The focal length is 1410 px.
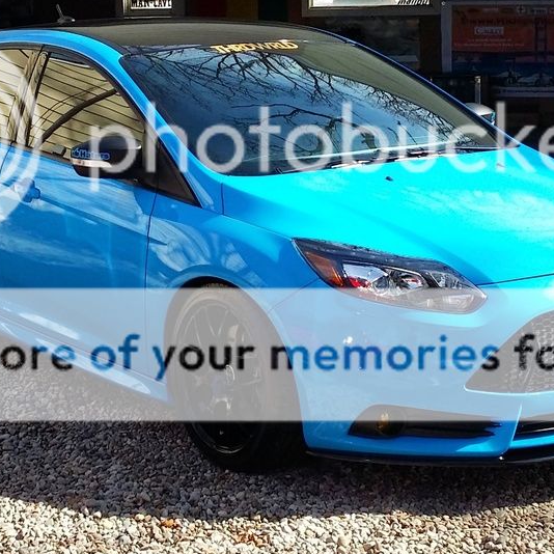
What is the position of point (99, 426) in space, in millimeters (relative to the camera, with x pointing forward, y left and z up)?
(5671, 711, -597)

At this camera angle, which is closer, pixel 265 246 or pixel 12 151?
pixel 265 246

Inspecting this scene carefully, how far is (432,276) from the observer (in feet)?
15.2

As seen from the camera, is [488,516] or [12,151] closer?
[488,516]

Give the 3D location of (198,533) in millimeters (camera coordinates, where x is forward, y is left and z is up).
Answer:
(4620, 254, -827)

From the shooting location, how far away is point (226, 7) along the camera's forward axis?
15095 millimetres

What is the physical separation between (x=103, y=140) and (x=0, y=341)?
1.82 meters

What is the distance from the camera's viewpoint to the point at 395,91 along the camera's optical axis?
6.14 metres

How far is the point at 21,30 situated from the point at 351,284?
105 inches

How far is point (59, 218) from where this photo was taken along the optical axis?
5626mm

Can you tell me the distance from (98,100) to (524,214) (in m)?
1.82

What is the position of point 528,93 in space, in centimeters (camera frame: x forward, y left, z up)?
(1507, -269, 196)

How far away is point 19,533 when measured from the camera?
464cm

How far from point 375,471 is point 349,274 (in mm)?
859

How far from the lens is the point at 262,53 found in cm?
608

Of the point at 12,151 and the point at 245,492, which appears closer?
the point at 245,492

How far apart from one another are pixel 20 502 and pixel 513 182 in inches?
84.7

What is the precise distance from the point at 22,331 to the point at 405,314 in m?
2.03

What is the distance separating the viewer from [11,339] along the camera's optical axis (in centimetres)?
629

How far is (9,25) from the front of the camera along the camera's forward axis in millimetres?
14229

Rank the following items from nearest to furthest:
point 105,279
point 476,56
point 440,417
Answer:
point 440,417
point 105,279
point 476,56

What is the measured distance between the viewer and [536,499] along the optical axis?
4873 mm

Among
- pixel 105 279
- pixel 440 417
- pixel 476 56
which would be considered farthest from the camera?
pixel 476 56
